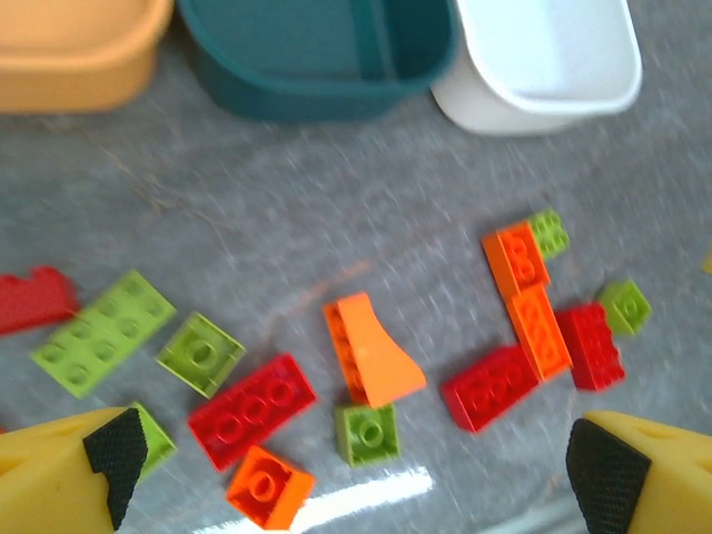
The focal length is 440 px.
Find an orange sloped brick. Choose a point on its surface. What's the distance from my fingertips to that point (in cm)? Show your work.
Where the fingertips would meet: pixel (356, 430), depth ≈ 9.4 cm
Orange sloped brick: pixel (382, 373), depth ≈ 25.2 cm
Ahead = object depth − fingertip depth = 25.2 − 9.4 = 15.8 cm
Right of the fingertips ≈ 1.7 cm
Down from the fingertips ≈ 2.6 cm
Total distance = √(ahead² + right² + down²) = √(15.8² + 1.7² + 2.6²) = 16.1 cm
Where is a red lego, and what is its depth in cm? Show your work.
Location: (260, 403)
Edges: (201, 445), (304, 376)
Span in pixels = √((304 − 201)² + (445 − 376)²) = 124 px
Real span ≈ 6.3 cm
Distance from the camera = focal length × real span ÷ span in pixels = 440 × 6.3 ÷ 124 = 22.4 cm
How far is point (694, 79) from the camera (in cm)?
46.8
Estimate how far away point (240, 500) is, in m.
0.231
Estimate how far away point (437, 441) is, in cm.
29.2
